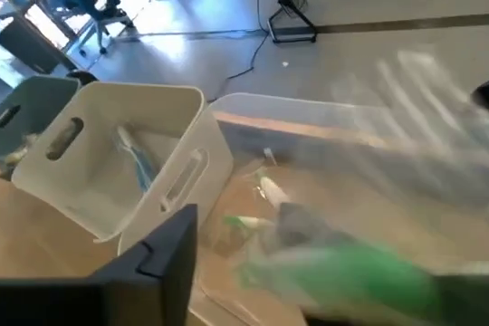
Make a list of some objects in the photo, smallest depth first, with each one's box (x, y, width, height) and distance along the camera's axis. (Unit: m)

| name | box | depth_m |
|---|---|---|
| white plastic bin | [13, 82, 220, 171] | 0.344 |
| office chair | [52, 5, 82, 52] | 2.669 |

